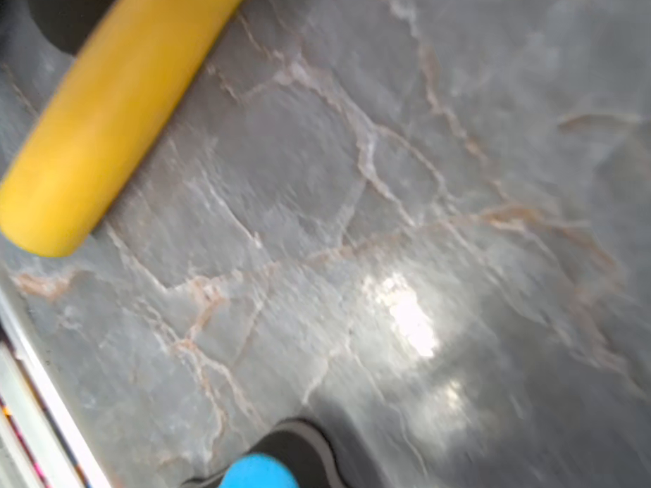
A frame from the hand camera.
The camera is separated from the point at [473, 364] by 0.098m.
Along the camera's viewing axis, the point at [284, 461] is 0.106m out.
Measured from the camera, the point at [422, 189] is 0.099m away.
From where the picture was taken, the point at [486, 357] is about 0.097m away.
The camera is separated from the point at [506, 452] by 0.097m.
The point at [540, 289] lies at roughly 0.091m from the camera.
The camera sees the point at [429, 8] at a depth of 0.095m.
